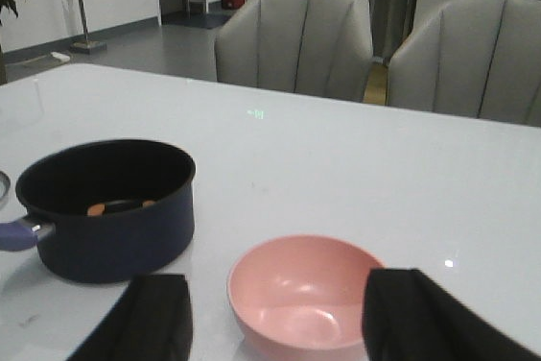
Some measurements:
**Question:** lateral delta fingertips to the pot at (109, 217)
Use cm. Count right as positive.
**Answer:** -14.0

**Question:** lateral delta fingertips to the bowl at (297, 286)
Use cm. Positive means right.
**Answer:** +2.4

**Question:** Give me the depth of the pot at (109, 217). Use cm.
**Answer:** 41.1

**Question:** Depth reading at the bowl at (297, 286)? Use cm.
**Answer:** 42.9

